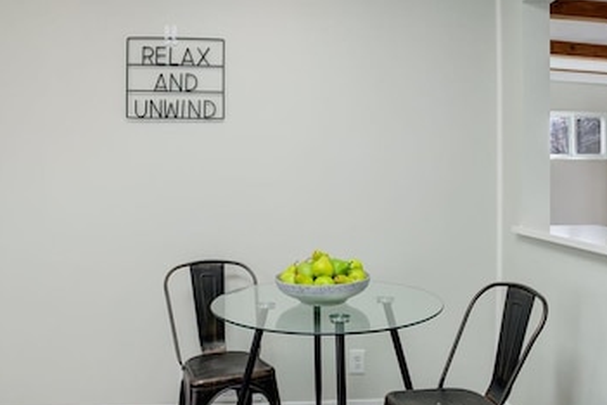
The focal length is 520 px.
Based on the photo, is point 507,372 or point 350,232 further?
point 350,232

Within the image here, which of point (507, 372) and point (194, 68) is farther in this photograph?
point (194, 68)

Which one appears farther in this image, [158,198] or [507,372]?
[158,198]

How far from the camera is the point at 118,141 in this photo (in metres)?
2.71

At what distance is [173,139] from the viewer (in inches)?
107

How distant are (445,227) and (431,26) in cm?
107

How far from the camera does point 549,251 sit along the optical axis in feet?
7.50

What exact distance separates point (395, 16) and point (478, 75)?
21.4 inches

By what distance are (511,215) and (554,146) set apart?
363 centimetres

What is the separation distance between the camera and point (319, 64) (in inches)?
106

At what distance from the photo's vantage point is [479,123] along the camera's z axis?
8.95ft

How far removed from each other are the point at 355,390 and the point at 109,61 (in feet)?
7.03

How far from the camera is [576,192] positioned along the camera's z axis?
572 cm

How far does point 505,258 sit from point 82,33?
2492 mm

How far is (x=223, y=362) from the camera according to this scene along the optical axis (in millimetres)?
2336

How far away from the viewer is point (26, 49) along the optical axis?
8.84 feet

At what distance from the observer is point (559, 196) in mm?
5717

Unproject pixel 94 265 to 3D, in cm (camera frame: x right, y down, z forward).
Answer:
(-107, 32, 274)

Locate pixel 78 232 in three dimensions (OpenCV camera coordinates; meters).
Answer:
(-1.15, 0.15, 2.73)

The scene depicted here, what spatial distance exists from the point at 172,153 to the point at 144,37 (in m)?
0.61

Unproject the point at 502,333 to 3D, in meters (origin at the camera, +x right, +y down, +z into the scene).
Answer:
(0.80, 0.52, 2.05)
